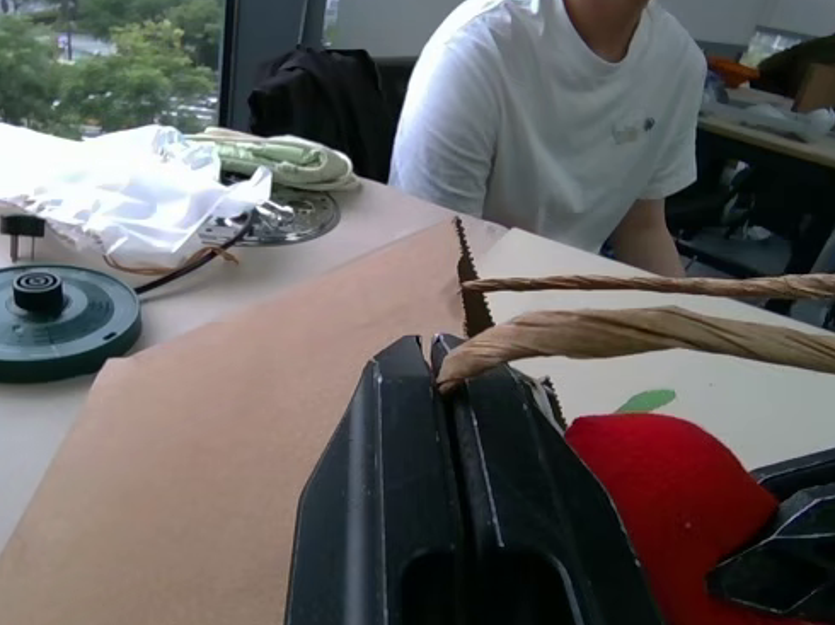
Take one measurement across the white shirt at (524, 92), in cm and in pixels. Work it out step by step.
Actual span ≈ 39.2 cm
Opposite edges: (419, 61), (693, 143)
Span in pixels = √((693 - 419)² + (143 - 61)²) = 286 px
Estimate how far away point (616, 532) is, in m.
0.061
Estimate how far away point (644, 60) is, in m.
0.847
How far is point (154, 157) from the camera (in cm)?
59.3
